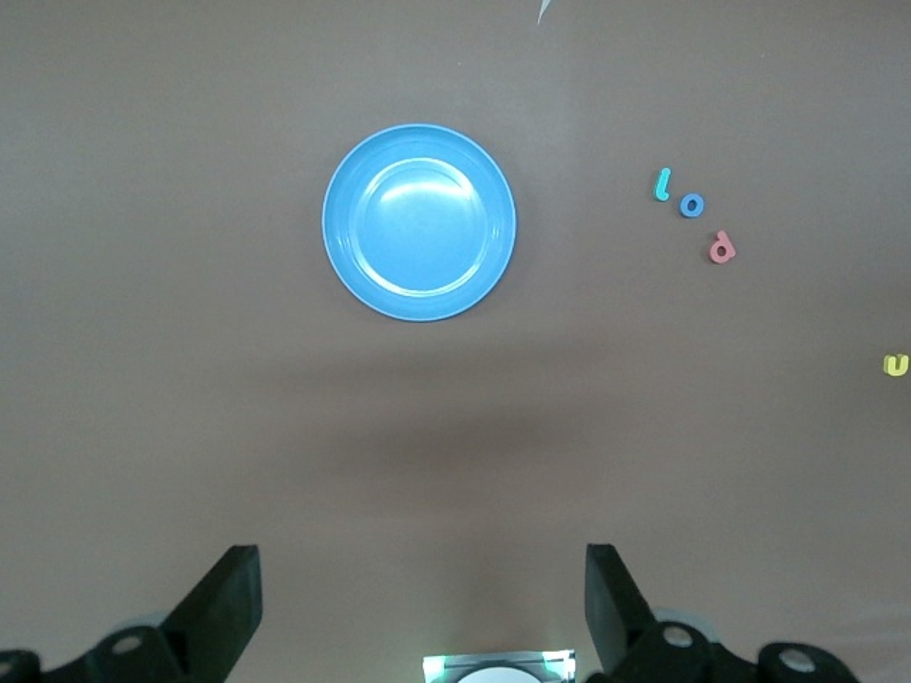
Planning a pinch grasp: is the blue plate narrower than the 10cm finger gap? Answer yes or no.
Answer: no
